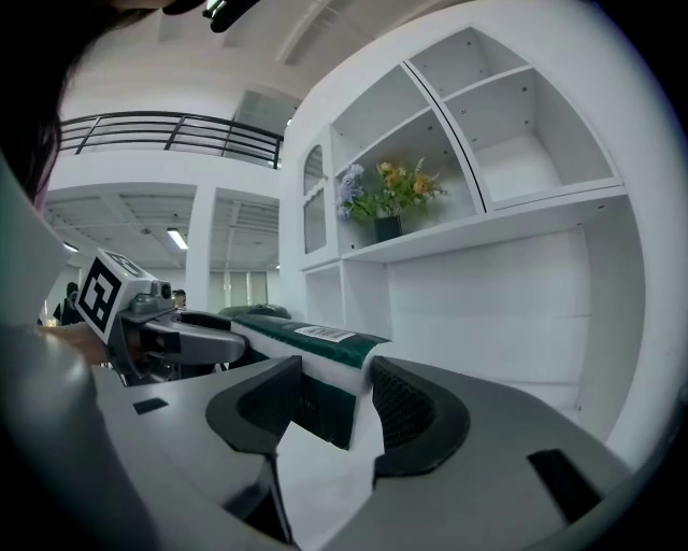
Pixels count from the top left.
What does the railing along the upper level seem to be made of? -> Dark painted metal
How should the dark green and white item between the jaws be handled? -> Grip it gently but firmly so that it doesn't get crushed or slip out.
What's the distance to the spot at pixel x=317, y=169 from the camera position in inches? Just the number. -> 25.3
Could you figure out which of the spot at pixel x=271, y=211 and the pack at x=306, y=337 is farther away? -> spot at pixel x=271, y=211
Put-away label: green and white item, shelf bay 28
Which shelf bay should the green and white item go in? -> It should go in shelf bay 28.
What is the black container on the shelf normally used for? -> Holding flowers or plants
